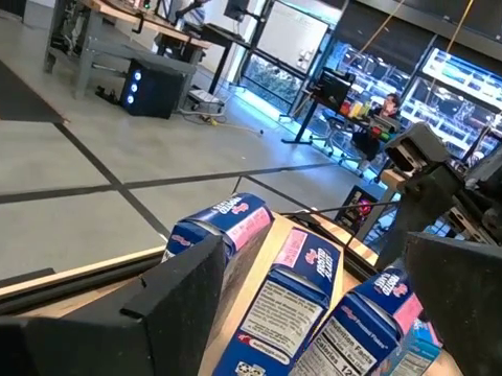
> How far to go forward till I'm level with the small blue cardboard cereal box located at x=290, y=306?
About 2.8 inches
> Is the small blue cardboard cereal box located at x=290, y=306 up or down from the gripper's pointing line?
Down
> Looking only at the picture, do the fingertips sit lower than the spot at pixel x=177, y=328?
No
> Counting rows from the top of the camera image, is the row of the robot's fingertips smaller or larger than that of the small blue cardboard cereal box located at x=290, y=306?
Smaller
